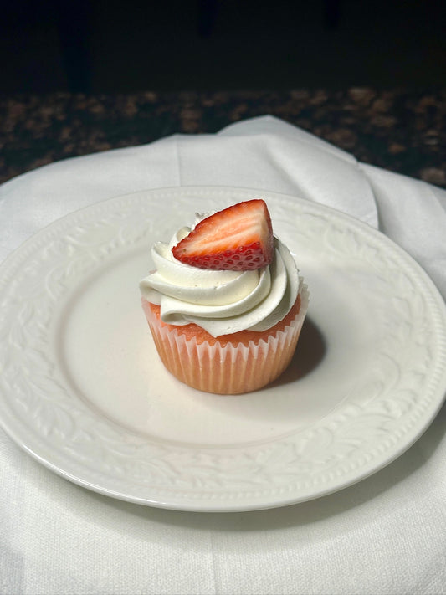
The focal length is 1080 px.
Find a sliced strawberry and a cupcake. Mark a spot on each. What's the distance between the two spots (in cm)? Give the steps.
Sliced strawberry: at (230, 239), depth: about 43.6 cm
Cupcake: at (225, 301), depth: about 44.0 cm
Offset across the image: about 2.5 cm
Depth offset = 44.0 - 43.6 = 0.4 cm
Straight-line distance = sqrt(offset across the image^2 + depth offset^2) = sqrt(2.5^2 + 0.4^2) = 2.5 cm
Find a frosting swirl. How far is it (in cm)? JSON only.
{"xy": [220, 291], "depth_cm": 43.7}
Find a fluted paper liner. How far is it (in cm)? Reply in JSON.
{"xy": [228, 356], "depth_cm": 44.6}
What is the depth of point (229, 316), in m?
0.439
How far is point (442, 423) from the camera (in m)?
0.441
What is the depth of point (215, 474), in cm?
40.5
